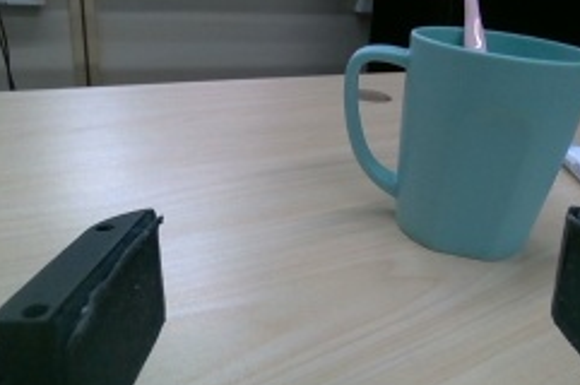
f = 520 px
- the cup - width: 10.9cm
